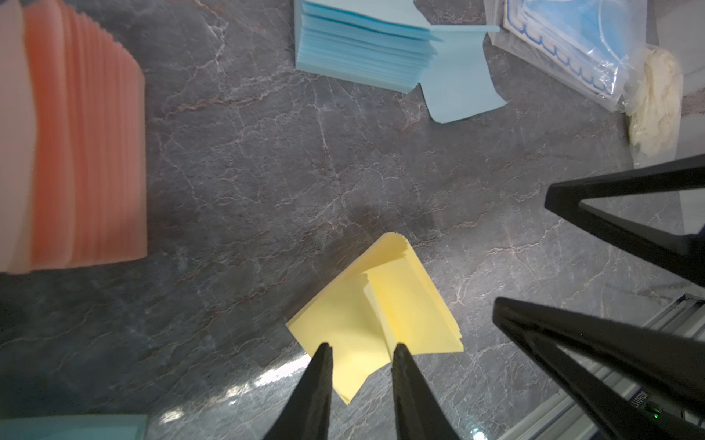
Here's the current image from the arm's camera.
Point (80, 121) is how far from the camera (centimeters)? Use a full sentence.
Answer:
From where the picture was taken, point (80, 121) is about 7.5 cm away.
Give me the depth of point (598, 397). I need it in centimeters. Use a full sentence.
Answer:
Point (598, 397) appears at a camera distance of 8.3 cm.
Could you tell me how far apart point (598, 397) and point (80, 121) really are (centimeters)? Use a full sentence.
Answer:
Measured in 3D, the distance from point (598, 397) to point (80, 121) is 18.7 cm.
